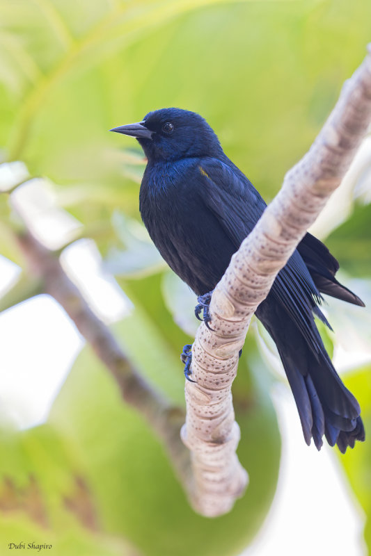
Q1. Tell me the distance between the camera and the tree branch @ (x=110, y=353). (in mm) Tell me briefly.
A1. Estimated at 494 mm.

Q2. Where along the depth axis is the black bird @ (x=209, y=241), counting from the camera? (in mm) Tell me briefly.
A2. Somewhere near 478 mm.

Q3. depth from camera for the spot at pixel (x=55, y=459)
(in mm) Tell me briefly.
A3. About 507 mm.

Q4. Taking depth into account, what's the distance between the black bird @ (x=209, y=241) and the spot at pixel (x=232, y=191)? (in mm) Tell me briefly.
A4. Straight line: 28 mm.

